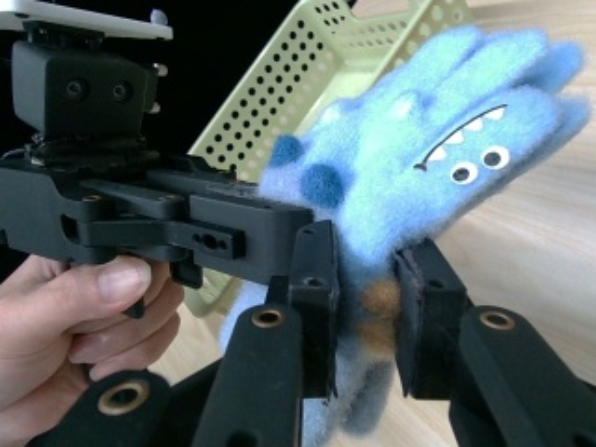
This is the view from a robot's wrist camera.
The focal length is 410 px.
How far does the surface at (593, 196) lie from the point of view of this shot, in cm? 20.6 cm.
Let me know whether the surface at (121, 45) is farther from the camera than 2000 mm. No.
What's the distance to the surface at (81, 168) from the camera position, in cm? 15.7 cm.
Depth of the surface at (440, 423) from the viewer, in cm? 20.3 cm.
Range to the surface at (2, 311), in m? 0.151 m.
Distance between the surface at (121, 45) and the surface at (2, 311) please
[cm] 73.1 cm.
